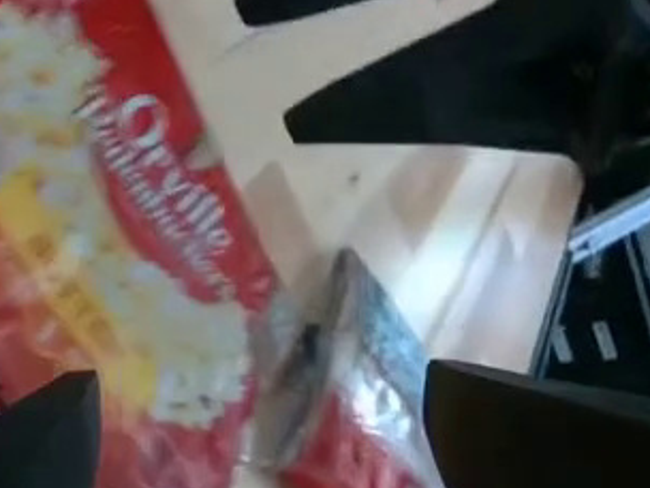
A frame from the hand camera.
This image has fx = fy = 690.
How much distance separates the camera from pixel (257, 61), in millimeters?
The depth is 257 millimeters.

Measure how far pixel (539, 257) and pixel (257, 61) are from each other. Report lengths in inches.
That's roughly 11.8 inches.

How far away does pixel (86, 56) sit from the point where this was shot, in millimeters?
The camera is 161 millimeters from pixel (86, 56).

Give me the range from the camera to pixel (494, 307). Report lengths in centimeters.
The depth is 41.7 centimeters.

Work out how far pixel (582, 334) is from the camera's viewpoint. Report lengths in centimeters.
Looks like 71.9 centimeters.

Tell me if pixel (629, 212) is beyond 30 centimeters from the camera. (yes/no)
yes

